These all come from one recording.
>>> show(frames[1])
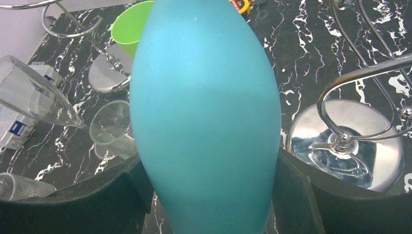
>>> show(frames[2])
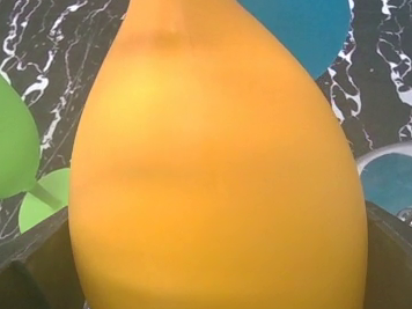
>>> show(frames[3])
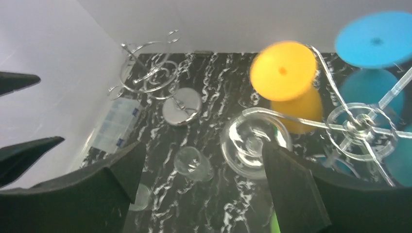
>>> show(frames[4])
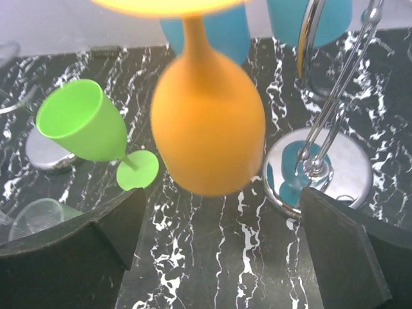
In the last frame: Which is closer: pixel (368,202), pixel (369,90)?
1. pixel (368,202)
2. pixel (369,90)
1
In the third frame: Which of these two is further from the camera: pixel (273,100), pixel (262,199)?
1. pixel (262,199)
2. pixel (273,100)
1
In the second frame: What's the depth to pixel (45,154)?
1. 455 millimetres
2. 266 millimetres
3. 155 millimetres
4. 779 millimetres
1
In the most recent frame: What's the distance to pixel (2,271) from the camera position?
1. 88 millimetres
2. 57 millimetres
2
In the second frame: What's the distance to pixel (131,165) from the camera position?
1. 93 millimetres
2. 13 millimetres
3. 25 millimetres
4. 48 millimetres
1
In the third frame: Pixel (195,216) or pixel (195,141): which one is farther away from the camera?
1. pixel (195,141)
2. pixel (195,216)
1
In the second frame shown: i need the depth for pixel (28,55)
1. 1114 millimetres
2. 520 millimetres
2
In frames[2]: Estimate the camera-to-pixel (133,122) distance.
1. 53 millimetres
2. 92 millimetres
2
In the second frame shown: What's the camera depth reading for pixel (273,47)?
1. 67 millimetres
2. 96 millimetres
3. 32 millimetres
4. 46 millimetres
2
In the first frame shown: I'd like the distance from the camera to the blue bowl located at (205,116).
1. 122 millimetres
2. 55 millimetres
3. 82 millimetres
3
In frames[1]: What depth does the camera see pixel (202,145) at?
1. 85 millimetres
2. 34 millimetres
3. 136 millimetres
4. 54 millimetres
1
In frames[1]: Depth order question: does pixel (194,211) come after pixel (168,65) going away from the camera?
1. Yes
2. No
1
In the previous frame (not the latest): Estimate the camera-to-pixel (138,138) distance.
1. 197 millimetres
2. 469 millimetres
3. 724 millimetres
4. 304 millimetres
3
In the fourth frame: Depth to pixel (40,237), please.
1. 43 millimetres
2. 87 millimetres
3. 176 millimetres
2
